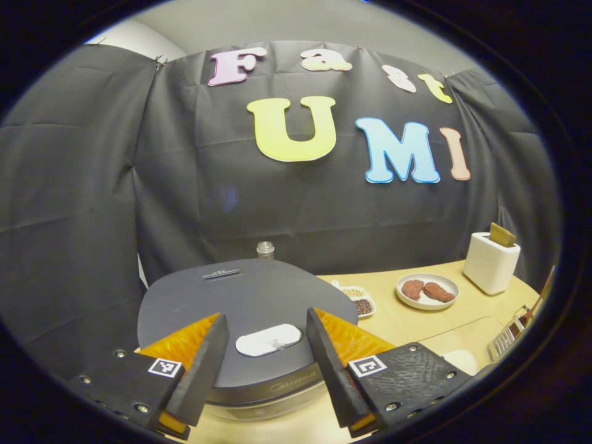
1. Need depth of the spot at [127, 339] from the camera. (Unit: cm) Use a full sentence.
The range from the camera to the spot at [127, 339] is 44.6 cm.
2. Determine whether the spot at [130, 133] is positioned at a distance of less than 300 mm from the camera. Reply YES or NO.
NO
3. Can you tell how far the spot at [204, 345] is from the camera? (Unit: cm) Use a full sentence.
The spot at [204, 345] lies at roughly 8.8 cm from the camera.
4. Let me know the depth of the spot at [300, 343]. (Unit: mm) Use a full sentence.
From the viewpoint of this photo, the spot at [300, 343] is 126 mm away.
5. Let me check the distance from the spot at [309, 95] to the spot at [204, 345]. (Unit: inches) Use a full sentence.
In the real scene, the spot at [309, 95] and the spot at [204, 345] are separated by 35.1 in, point to point.
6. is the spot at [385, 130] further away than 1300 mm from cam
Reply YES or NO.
NO
